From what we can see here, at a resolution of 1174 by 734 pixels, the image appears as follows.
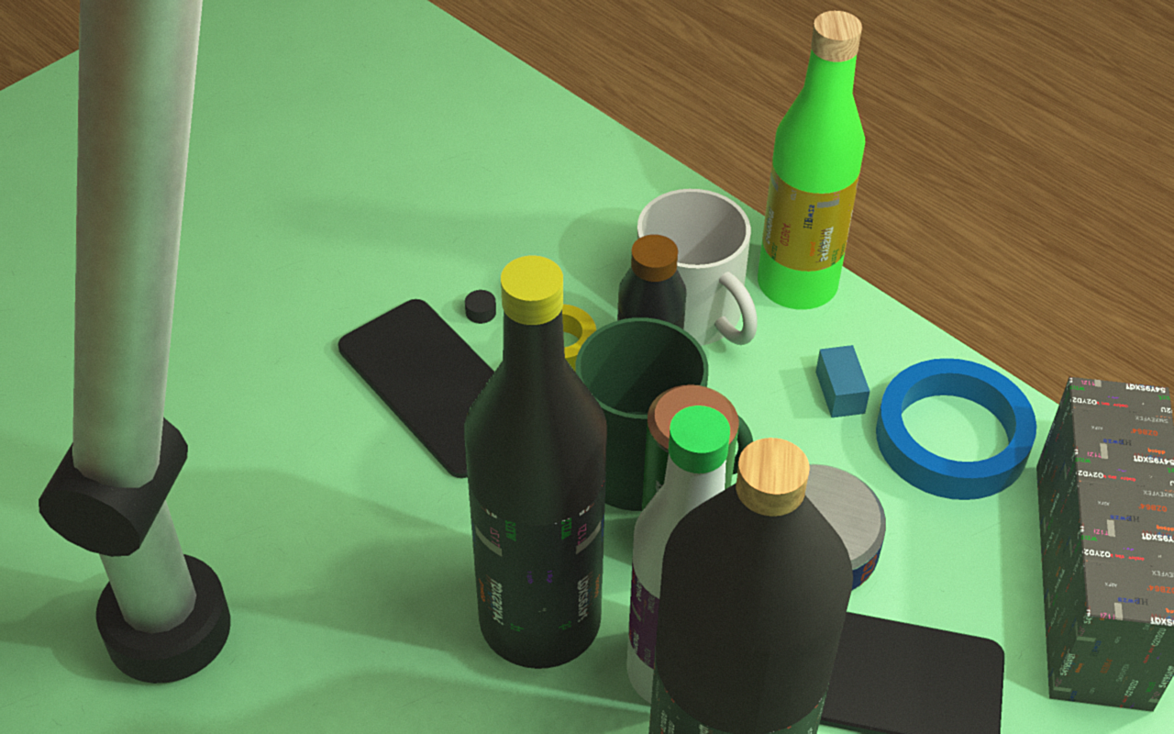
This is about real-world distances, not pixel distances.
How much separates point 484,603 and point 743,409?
0.837 feet

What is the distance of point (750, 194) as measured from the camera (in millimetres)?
2229

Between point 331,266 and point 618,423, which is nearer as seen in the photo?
point 618,423

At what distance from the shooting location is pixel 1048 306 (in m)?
2.10

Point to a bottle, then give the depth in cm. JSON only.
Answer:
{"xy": [537, 483], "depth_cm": 83.0}

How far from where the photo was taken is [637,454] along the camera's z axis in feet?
3.29

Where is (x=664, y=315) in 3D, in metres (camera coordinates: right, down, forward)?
(0.051, -0.034, 1.046)

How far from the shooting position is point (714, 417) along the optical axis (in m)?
0.80

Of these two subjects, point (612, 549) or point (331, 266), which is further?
point (331, 266)

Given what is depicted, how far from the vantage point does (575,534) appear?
875 millimetres

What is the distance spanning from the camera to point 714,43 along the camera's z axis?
244.6 centimetres

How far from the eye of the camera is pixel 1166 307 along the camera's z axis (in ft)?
6.88

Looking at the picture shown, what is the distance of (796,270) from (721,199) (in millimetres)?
74

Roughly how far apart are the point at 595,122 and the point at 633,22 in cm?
122.7

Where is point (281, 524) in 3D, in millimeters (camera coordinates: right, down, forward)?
(-198, 102, 1039)

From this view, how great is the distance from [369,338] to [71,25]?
155.6 centimetres

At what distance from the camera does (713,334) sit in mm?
1137

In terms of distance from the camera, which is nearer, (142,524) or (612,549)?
(142,524)
